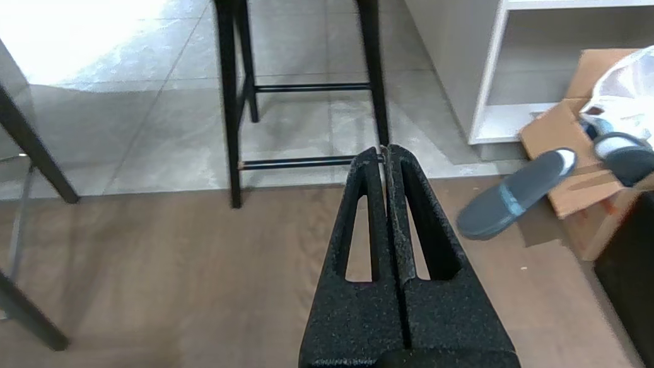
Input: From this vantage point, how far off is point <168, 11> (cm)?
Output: 198 cm
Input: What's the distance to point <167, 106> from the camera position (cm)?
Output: 136 cm
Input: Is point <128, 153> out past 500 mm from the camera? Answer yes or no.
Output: Yes
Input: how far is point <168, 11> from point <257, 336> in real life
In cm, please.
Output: 175 cm
